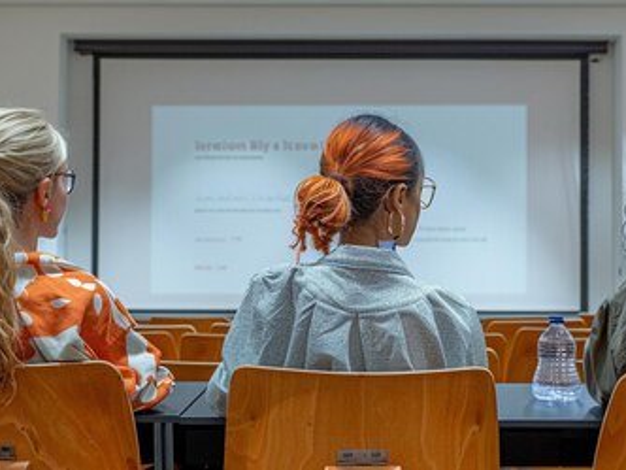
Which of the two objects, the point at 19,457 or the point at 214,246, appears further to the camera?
the point at 214,246

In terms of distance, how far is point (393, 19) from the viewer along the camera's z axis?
6.42 metres

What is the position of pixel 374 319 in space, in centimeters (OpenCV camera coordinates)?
(10, 13, 141)

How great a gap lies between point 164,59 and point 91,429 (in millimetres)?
5675

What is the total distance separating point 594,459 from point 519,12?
18.4 feet

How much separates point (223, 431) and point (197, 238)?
540cm

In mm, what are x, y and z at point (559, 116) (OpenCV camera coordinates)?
(1830, -883, 6560)

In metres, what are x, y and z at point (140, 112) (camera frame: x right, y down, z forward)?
(-1.29, -0.92, 6.71)

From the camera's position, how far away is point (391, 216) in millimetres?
1519

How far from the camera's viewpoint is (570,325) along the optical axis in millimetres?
4067

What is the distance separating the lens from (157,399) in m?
1.43

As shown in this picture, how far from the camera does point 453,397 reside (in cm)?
122

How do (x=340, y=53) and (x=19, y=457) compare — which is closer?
(x=19, y=457)

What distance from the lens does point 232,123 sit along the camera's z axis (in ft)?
21.8

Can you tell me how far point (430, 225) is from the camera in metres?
6.57

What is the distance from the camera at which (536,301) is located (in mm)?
6555

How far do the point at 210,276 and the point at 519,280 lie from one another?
2.30 metres

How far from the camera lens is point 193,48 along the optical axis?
662cm

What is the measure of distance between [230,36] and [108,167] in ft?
4.37

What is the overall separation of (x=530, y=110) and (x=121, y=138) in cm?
306

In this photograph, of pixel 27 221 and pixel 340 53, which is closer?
pixel 27 221
